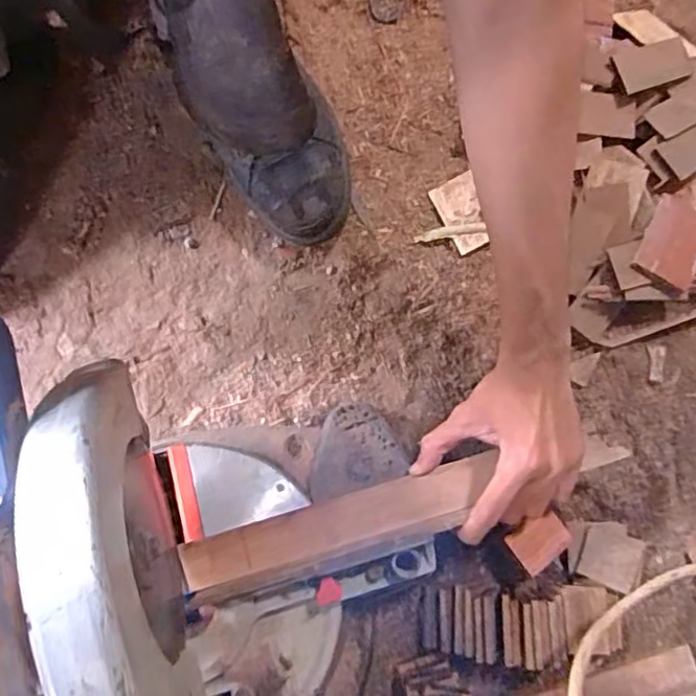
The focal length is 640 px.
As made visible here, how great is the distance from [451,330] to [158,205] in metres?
0.29

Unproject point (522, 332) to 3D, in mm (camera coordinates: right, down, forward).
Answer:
(125, -14, 460)

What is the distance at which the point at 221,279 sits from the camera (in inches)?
22.85

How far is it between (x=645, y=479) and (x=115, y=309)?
48.1 centimetres

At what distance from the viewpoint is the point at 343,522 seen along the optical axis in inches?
19.60

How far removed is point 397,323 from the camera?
22.51 inches

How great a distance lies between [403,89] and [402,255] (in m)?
0.16

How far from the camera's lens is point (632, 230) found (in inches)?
21.06

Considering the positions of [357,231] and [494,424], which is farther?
[357,231]

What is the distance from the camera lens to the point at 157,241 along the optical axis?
58.3 cm

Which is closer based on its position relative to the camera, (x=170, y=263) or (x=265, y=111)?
(x=265, y=111)

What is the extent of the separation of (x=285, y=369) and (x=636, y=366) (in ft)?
1.01

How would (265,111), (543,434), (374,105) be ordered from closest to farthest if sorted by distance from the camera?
(265,111)
(543,434)
(374,105)

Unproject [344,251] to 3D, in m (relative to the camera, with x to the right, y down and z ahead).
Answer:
(-0.003, -0.091, 0.579)

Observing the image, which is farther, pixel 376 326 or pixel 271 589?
pixel 376 326

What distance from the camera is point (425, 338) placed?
0.57 meters

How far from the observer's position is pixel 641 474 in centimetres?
55.2

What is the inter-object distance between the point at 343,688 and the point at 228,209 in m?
0.41

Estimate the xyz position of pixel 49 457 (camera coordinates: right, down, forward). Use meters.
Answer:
(-0.149, 0.053, 0.328)

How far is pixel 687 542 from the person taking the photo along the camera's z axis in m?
0.54

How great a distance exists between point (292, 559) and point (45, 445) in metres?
0.22

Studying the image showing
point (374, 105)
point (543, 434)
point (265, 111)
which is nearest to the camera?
point (265, 111)

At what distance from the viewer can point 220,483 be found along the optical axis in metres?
0.51
